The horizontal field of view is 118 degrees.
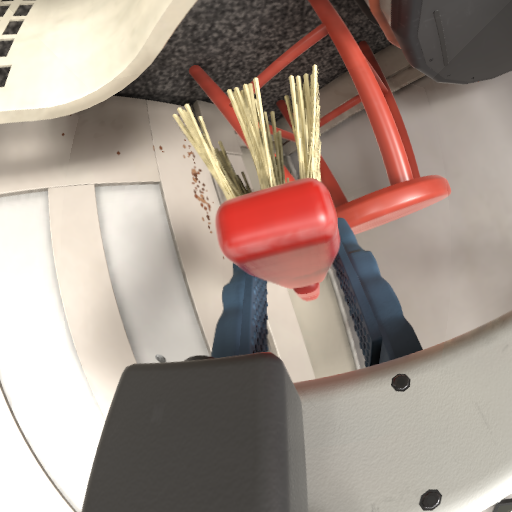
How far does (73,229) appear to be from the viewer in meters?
0.304

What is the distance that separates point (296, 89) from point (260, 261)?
6.1 cm

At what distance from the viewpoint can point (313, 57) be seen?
0.478 m

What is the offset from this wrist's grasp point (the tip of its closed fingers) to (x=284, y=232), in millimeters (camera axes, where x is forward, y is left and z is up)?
(-86, -2, 4)

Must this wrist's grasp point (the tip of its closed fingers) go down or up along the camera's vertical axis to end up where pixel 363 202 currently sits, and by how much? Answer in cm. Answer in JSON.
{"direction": "up", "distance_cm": 6.3}

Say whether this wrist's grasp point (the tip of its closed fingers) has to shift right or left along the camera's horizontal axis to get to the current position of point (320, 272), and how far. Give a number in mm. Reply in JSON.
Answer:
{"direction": "right", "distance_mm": 27}

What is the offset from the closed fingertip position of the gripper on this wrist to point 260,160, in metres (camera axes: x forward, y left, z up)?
(-0.072, 0.002, 0.025)

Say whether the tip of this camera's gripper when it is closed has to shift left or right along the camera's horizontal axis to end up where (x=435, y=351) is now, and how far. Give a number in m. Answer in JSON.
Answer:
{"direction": "right", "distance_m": 0.037}

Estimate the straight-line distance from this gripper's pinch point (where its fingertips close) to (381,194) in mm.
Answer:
207

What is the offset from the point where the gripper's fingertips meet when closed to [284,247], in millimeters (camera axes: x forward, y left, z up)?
(-83, -3, 1)

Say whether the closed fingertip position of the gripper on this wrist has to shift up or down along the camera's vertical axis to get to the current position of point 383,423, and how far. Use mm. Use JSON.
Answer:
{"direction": "down", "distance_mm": 33}

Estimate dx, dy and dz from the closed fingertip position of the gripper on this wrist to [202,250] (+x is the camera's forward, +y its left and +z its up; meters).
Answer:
(0.322, 0.104, 0.009)

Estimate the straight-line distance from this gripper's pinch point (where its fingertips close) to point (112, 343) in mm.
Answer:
296

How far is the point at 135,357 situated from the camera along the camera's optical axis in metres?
0.328

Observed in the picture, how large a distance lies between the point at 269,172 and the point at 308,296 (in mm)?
169

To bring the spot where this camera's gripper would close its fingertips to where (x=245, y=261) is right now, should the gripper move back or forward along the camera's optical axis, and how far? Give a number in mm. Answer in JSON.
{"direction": "back", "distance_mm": 80}

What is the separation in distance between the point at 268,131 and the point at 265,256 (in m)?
0.052

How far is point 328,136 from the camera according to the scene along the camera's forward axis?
2.167 ft

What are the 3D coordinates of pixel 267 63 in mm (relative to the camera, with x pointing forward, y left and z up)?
(474, -28, 464)

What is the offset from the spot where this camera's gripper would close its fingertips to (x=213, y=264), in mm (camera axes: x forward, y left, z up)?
(329, 84, -17)
